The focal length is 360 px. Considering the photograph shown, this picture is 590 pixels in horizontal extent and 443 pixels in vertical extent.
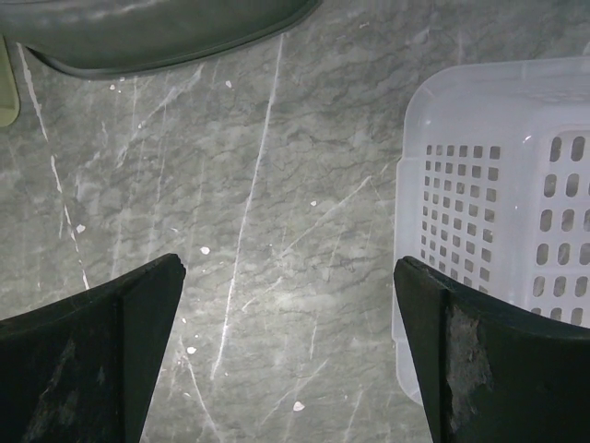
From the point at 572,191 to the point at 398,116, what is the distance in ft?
0.413

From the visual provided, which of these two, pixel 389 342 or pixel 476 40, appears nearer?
pixel 476 40

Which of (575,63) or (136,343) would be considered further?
(575,63)

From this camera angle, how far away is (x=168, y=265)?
0.132 meters

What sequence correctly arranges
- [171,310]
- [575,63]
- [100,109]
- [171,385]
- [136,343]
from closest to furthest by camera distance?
1. [136,343]
2. [171,310]
3. [575,63]
4. [100,109]
5. [171,385]

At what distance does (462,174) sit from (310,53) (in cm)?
13.4

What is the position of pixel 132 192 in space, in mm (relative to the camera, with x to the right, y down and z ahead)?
(-138, -22, 294)

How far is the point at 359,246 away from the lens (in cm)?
28.0

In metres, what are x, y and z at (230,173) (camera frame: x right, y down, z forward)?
(-0.055, -0.035, 0.281)

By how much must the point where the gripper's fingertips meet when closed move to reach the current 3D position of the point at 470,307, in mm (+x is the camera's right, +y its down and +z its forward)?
(46, 6, -59)

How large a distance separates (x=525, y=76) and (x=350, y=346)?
0.236 meters

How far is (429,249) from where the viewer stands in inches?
10.16

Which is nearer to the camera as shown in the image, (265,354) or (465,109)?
(465,109)

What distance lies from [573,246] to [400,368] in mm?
179

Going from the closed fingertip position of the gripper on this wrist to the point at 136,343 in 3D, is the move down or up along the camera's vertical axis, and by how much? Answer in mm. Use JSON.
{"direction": "down", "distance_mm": 20}

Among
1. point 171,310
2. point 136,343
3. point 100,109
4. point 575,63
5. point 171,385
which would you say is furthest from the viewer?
point 171,385

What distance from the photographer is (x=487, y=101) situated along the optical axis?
0.246 metres

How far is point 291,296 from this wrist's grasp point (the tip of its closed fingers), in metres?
0.154

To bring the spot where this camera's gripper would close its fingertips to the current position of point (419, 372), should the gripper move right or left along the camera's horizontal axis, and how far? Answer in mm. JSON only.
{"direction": "right", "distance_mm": 43}

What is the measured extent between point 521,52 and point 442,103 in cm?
5.9

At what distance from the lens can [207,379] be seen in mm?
324

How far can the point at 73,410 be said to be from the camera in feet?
0.250

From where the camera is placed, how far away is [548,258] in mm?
164

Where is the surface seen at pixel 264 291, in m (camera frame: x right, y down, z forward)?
(-0.031, 0.059, 0.298)

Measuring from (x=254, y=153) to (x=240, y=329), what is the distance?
14.8 centimetres

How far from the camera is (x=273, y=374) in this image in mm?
314

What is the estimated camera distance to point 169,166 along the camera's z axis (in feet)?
0.937
